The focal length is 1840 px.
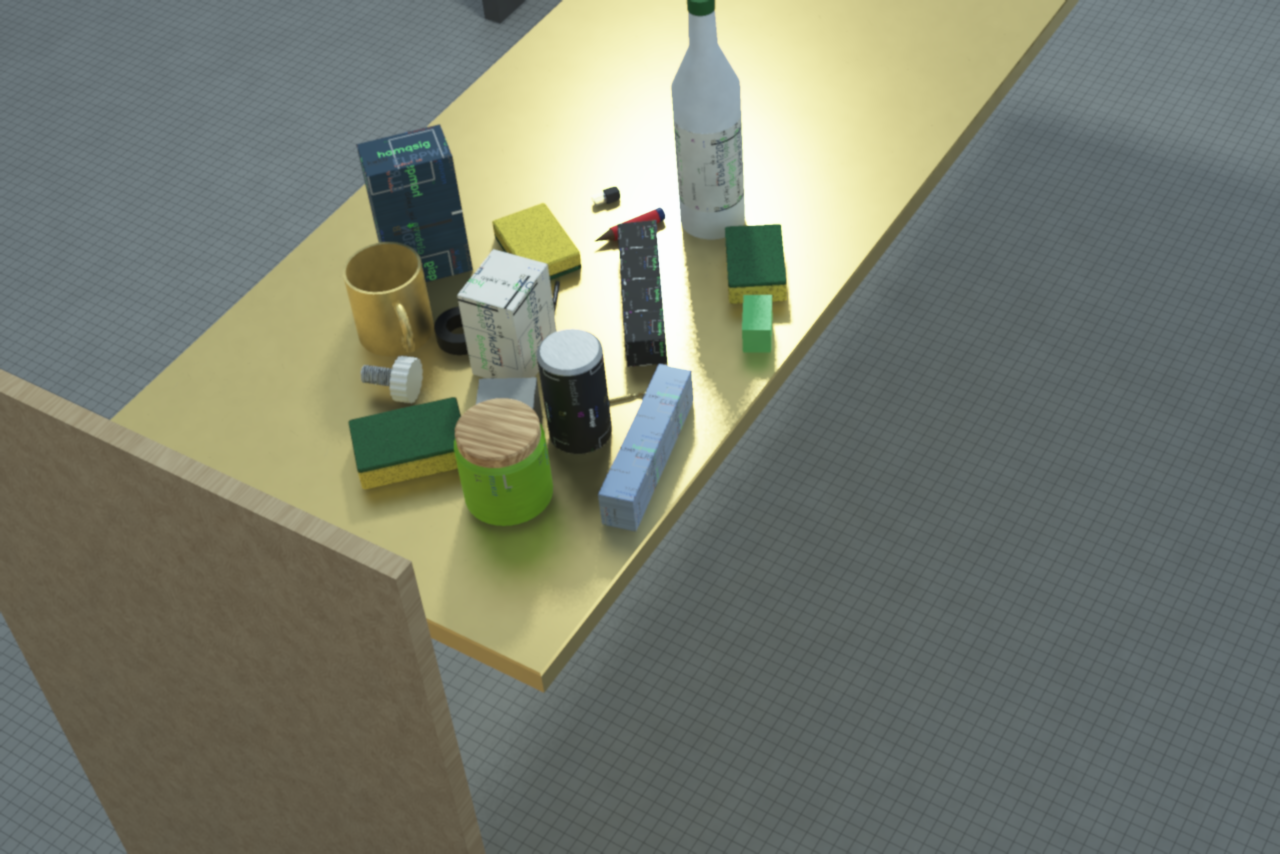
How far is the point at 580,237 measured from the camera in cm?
211.3

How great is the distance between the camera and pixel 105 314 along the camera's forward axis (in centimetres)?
338.1

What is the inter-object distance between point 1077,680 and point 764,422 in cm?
69.7

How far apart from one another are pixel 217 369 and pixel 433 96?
1876mm

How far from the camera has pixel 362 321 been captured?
6.473 feet

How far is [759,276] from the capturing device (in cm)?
200.1

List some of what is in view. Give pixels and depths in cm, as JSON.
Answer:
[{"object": "can", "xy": [575, 391], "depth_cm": 180.7}, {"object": "plug", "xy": [607, 196], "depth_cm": 214.2}]

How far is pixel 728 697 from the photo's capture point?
2697 mm

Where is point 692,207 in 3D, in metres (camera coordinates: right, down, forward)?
(0.059, -0.247, 2.069)

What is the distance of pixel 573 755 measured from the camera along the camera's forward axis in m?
2.646

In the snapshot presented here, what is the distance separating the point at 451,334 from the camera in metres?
1.988

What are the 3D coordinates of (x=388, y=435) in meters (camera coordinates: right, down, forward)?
(-0.256, 0.009, 1.872)

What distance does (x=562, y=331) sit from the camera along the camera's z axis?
1.828 metres

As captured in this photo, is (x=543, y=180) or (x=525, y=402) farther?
(x=543, y=180)

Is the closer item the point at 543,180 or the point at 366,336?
the point at 366,336

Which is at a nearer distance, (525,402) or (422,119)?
(525,402)

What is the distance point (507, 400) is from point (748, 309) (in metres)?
0.311

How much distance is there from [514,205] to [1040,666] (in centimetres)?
109.5
